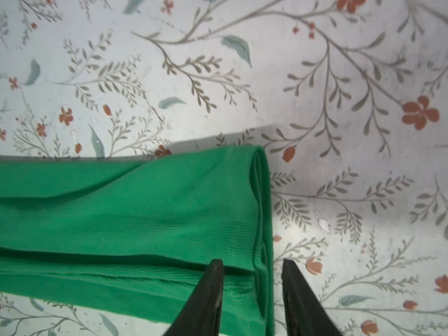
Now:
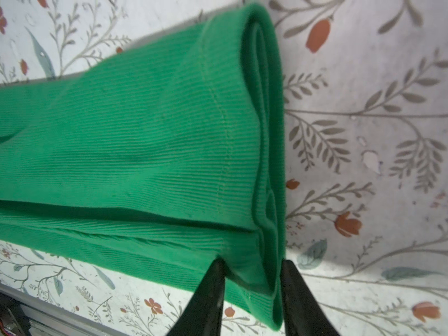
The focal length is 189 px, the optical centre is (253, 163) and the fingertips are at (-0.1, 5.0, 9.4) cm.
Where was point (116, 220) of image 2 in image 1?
[144, 264]
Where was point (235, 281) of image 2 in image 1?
[236, 314]
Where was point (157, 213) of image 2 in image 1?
[180, 259]
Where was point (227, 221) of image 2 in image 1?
[234, 265]
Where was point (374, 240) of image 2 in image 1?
[331, 276]
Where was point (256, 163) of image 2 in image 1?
[255, 227]
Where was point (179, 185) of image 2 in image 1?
[201, 241]
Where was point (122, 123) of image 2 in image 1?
[163, 198]
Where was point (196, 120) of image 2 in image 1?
[217, 199]
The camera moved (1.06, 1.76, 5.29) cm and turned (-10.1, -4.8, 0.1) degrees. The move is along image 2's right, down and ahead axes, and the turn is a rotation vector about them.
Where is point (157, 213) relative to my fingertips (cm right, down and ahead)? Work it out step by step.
Same point in image 1: (180, 259)
Lens distortion: small
Corrected for the turn = (180, 259) rotated by (10.1, 4.8, -0.1) degrees = (202, 218)
Disparity in x = 202 - 157 = 45 px
Pixels from centre = 202 - 253 = -51 px
Depth = (focal length × move right - pixels from centre × move ahead) / disparity = (189 × 1.06 - (-51) × 5.29) / 45 = (200.34 - (-269.79)) / 45 = 470.13 / 45 = 10.4 cm
Right of the camera ≈ -5.3 cm
Down from the camera ≈ 2.6 cm
From the fingertips = (right, down, depth) - fingertips = (-5.3, 2.6, 10.4) - (-0.1, 5.0, 9.4) = (-5.2, -2.4, 1.0) cm
Would closing now pinch that exact spot? no
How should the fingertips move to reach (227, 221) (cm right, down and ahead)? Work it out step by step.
Same point in image 1: (234, 265)
Lens distortion: small
Corrected for the turn = (234, 265) rotated by (10.1, 4.8, -0.1) degrees = (251, 225)
Disparity in x = 251 - 227 = 24 px
Pixels from centre = 251 - 253 = -2 px
Depth = (focal length × move right - pixels from centre × move ahead) / disparity = (189 × 1.06 - (-2) × 5.29) / 24 = (200.34 - (-10.58)) / 24 = 210.92 / 24 = 8.8 cm
Right of the camera ≈ -1.2 cm
Down from the camera ≈ 2.5 cm
From the fingertips = (right, down, depth) - fingertips = (-1.2, 2.5, 8.8) - (-0.1, 5.0, 9.4) = (-1.1, -2.5, -0.6) cm
Would closing now pinch that exact spot? no
